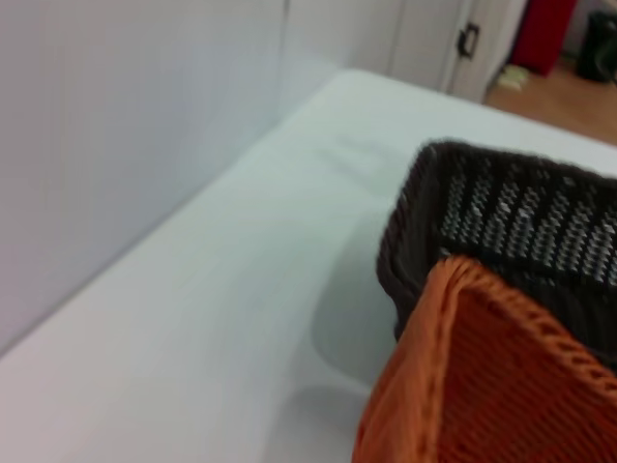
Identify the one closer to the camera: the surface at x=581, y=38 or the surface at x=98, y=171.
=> surface at x=98, y=171
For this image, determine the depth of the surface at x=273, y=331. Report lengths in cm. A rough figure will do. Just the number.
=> 46
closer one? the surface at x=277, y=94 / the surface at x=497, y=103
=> surface at x=277, y=94
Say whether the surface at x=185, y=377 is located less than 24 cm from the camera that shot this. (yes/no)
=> no
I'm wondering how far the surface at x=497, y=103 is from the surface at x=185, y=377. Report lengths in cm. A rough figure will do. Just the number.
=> 189
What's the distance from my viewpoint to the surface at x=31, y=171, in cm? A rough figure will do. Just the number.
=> 36
